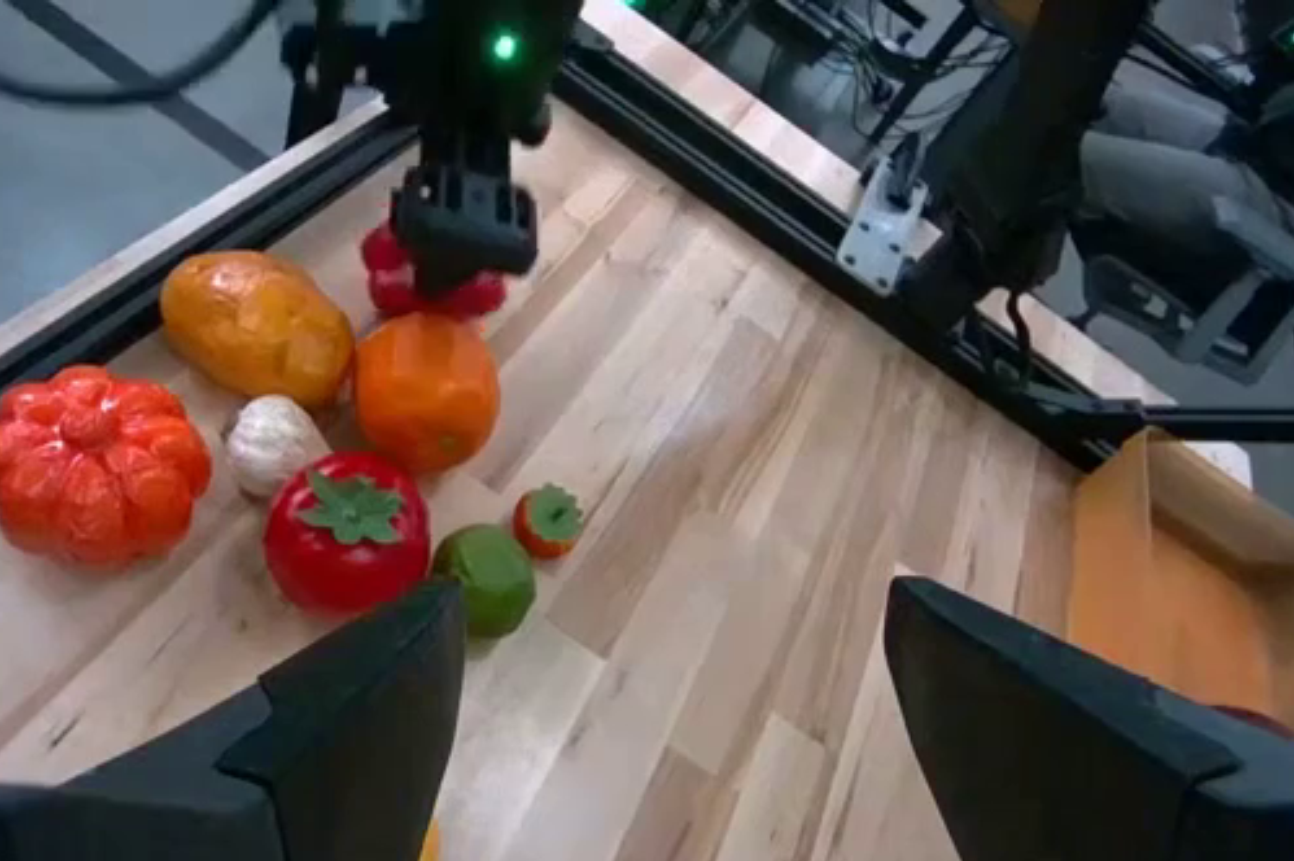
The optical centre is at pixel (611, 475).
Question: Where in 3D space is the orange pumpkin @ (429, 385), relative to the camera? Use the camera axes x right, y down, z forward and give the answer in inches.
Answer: [-3.2, -1.6, 14.9]

